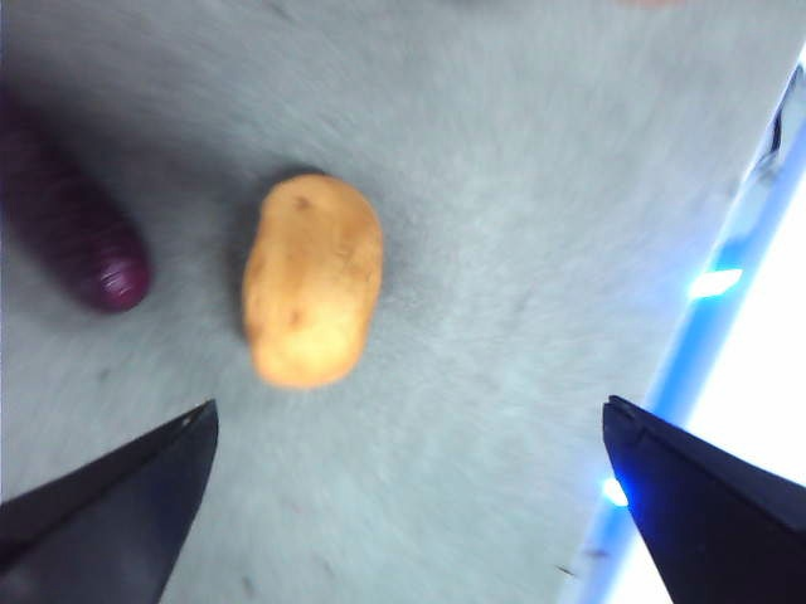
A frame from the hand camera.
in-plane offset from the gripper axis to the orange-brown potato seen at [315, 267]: 0.040 m to the left and 0.003 m up
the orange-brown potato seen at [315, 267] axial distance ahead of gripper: 0.110 m
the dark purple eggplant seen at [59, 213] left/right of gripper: Left
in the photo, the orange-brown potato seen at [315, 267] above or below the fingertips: Above
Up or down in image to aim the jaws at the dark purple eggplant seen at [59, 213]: Up
